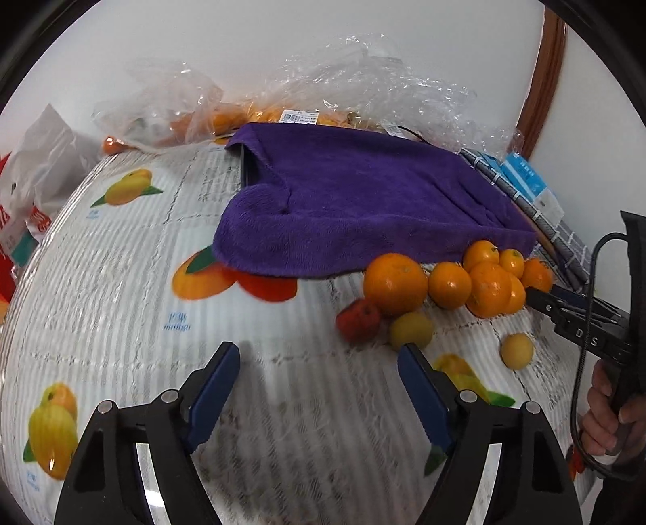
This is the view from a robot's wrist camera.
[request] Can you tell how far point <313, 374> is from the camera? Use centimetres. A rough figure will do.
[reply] 12 cm
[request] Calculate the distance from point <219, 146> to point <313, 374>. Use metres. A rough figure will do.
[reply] 0.30 m
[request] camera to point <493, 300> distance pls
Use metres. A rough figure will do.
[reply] 0.14 m
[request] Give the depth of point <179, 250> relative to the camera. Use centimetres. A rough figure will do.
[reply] 16 cm
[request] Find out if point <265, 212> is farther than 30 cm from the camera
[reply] no
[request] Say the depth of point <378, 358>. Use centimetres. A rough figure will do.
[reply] 13 cm
